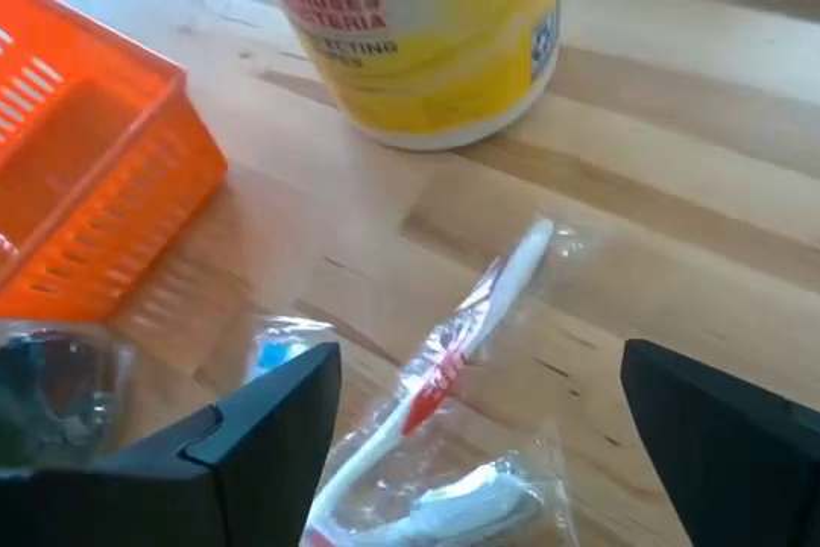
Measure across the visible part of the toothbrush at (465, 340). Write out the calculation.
Actual size ≈ 12.8 cm
Endpoints: (327, 514), (553, 231)
Size in the image = √((553 − 327)² + (514 − 231)²) = 362 px
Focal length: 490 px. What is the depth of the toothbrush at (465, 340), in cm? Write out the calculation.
Distance from the camera = focal length × actual size ÷ size in the image = 490 × 12.8 ÷ 362 = 17.3 cm
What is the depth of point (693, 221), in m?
0.180
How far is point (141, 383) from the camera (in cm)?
19.5
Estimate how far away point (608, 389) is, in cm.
16.4
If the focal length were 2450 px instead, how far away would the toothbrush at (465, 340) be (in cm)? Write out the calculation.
Distance from the camera = focal length × actual size ÷ size in the image = 2450 × 12.8 ÷ 362 = 86.6 cm
